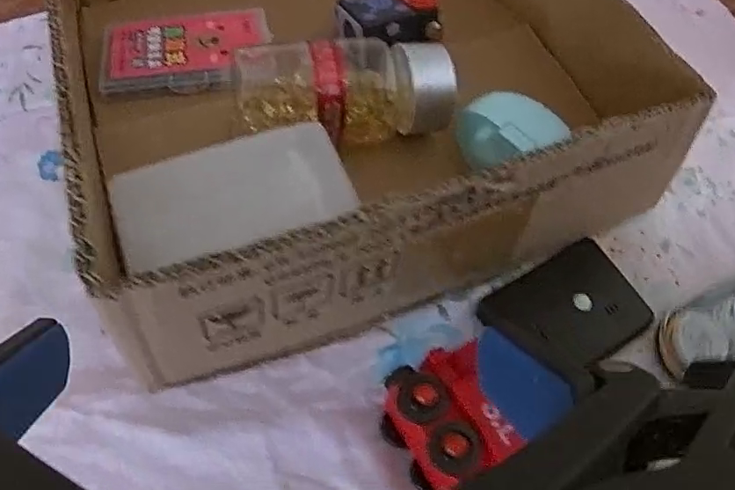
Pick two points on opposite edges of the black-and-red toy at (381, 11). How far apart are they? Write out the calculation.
Real span ~ 5.1 cm
Endpoints: (336, 14), (438, 8)
Apparent span = sqrt((438 - 336)**2 + (14 - 8)**2) = 102 px
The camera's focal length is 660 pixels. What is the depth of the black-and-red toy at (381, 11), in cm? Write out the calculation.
Distance from the camera = focal length * real span / apparent span = 660 * 5.1 / 102 = 33.0 cm
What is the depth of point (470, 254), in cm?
23.3
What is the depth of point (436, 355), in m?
0.215
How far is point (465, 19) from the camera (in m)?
0.355
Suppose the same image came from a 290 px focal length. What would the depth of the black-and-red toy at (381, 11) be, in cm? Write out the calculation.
Distance from the camera = focal length * real span / apparent span = 290 * 5.1 / 102 = 14.5 cm
